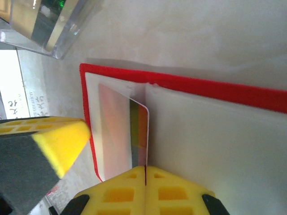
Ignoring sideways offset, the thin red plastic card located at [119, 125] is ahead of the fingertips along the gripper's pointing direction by 2.2 cm.
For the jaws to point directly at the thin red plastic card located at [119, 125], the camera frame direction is up.
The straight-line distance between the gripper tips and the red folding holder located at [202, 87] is 5.5 cm.
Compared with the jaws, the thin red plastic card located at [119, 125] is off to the left.
